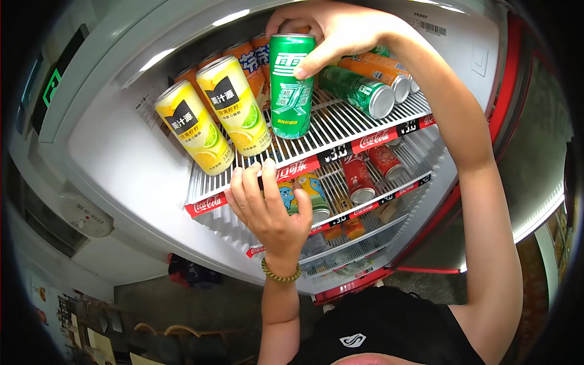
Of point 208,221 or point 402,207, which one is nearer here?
point 208,221

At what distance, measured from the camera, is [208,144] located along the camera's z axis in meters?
0.226

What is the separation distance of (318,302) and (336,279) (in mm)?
216

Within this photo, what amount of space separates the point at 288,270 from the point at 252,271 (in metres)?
0.140

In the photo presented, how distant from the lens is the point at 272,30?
0.167 metres

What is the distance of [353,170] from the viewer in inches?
15.67

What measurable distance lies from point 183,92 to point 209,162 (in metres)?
0.107

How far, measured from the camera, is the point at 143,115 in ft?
0.638

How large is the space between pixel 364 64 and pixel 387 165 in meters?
0.228

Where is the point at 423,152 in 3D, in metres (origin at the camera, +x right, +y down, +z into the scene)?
(0.350, -0.088, 0.409)

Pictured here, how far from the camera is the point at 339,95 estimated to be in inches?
10.86

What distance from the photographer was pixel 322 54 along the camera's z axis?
0.503 feet

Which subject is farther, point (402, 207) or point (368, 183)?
point (402, 207)

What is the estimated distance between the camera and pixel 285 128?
0.826 ft

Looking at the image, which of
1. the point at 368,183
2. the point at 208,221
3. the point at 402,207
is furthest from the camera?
the point at 402,207

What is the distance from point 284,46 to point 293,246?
0.264 meters

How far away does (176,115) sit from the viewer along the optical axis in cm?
17.8

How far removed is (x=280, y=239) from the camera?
0.817 ft

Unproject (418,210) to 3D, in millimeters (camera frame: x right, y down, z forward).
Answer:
(441, 90, 542)

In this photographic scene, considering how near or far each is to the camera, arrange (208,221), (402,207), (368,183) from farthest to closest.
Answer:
(402,207) > (368,183) > (208,221)

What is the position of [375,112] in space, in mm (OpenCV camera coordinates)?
(116, -102, 231)

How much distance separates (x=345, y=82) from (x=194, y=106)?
221 millimetres
